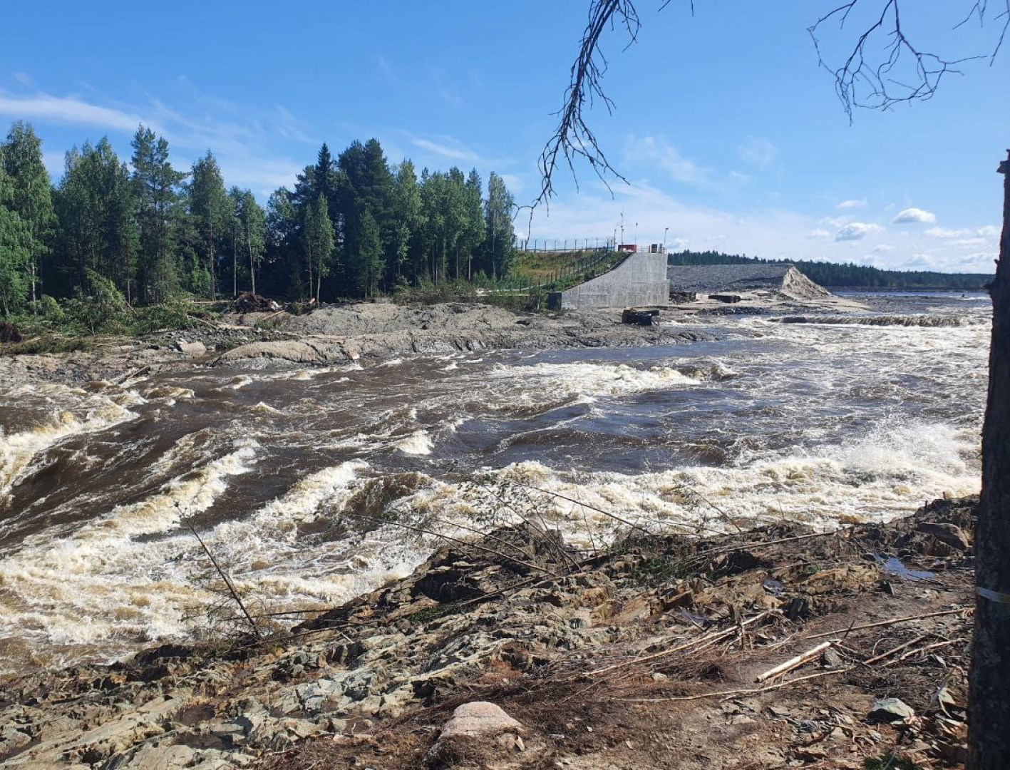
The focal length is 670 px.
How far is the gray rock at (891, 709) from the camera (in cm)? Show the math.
Edges: (869, 711), (914, 711)
Actual size ≈ 21.1 cm
Apparent size = 914 - 869 = 45 px
Depth = focal length × actual size / apparent size = 670 × 21.1 / 45 = 314.2 cm
